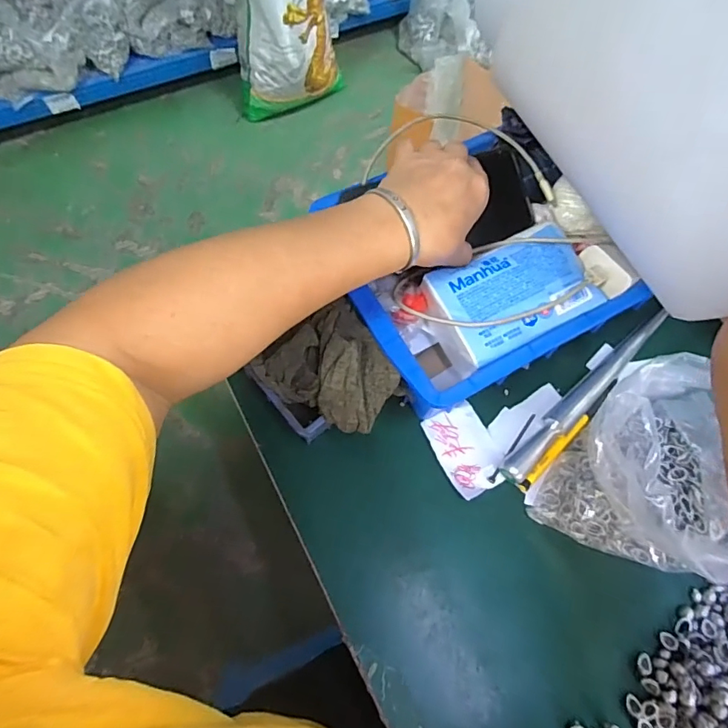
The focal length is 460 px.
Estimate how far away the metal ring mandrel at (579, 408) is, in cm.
41.7
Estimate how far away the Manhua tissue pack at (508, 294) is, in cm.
37.2
